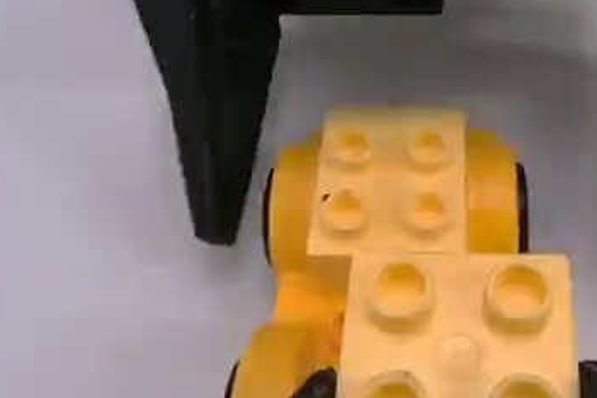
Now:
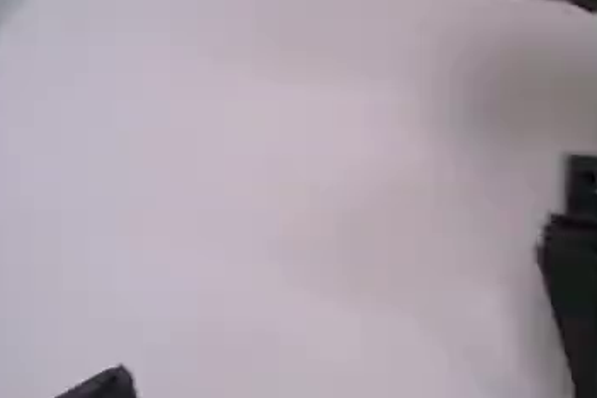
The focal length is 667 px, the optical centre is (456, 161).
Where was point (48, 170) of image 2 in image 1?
out of view
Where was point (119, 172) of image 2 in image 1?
out of view
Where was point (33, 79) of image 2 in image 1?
out of view
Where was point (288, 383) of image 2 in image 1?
out of view
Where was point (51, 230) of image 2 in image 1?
out of view
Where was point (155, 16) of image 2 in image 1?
out of view
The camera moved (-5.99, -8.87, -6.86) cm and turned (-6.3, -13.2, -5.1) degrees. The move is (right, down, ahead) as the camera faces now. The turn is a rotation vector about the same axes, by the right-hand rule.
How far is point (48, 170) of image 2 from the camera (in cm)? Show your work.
Match in image 1: out of view, so can't triangulate
Depth by eye ≈ 34.4 cm
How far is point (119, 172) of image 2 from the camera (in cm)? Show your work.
Match in image 1: out of view, so can't triangulate
Depth by eye ≈ 33.7 cm
